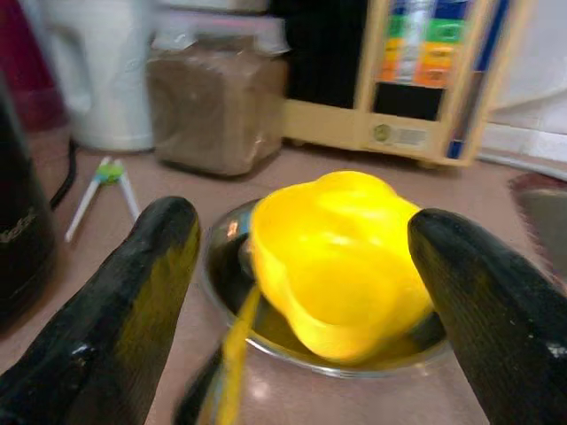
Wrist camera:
closer one? the point at (542, 262) / the point at (56, 270)
Reply in plain English. Comparing how far the point at (542, 262) and the point at (56, 270) are from the camera, the nearer is the point at (56, 270).
In terms of distance from the camera, does the point at (513, 170) exceed the point at (421, 28)? yes
What's the length of the vector from the point at (231, 146) to the point at (119, 181) in millimetres? Reply in plain English. The distance from the point at (231, 146) to the point at (119, 181) is 112 mm.
What is the distance between the camera and the point at (119, 181) in millimetres? Reply in plain English. Measured from the camera, the point at (119, 181) is 334 mm away.
Could you estimate how far the point at (180, 177) is from the camera in millimetres? Reply in plain English. The depth of the point at (180, 177) is 354 mm.
how far between the point at (421, 28) and the point at (180, 177)
[millimetres] Reply in plain English. The segment joining the point at (421, 28) and the point at (180, 177) has a length of 268 mm.
